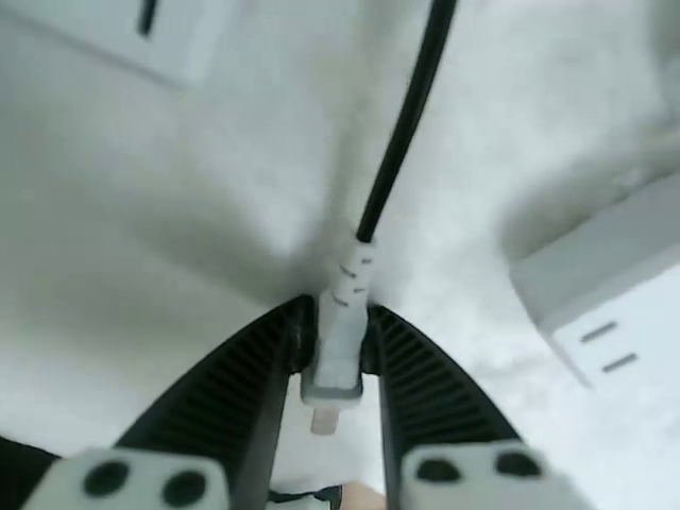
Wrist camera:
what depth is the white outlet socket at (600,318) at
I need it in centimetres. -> 9.3 cm.
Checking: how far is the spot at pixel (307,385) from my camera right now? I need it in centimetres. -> 11.7 cm.
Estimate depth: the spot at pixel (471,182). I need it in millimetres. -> 101 mm.
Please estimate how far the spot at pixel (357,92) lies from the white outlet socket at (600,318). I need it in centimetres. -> 6.3 cm.
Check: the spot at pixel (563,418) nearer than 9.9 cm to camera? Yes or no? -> No.
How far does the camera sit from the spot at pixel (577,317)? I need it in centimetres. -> 9.3 cm.
